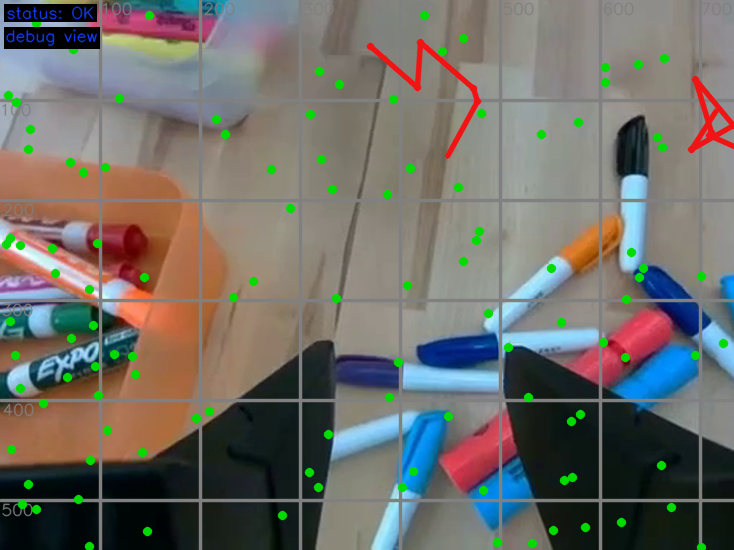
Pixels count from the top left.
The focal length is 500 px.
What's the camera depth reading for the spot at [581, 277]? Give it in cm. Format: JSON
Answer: {"result_cm": 24.8}
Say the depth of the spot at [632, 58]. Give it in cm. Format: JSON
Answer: {"result_cm": 28.6}
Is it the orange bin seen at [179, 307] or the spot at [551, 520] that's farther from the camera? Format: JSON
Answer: {"result": "orange bin seen at [179, 307]"}
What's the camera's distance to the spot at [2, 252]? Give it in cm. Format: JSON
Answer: {"result_cm": 25.2}
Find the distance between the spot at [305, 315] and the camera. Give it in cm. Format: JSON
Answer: {"result_cm": 25.8}
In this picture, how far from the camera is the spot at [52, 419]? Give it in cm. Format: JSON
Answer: {"result_cm": 25.1}
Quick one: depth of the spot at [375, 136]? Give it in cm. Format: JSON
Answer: {"result_cm": 28.8}
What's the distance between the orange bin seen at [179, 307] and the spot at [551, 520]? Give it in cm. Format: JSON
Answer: {"result_cm": 18.2}
